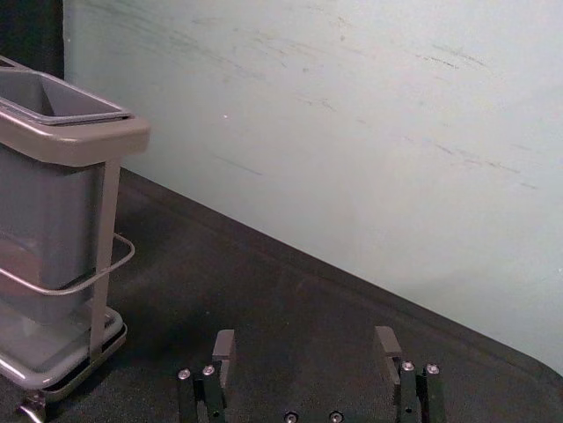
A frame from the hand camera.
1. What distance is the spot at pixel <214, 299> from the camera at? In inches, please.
12.3 in
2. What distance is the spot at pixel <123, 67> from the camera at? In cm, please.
74.7 cm
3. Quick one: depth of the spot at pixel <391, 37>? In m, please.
0.575 m
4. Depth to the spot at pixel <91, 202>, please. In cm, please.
16.5 cm
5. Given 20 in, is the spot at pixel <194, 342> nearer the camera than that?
yes
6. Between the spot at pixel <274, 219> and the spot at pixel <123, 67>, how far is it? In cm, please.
46.6 cm
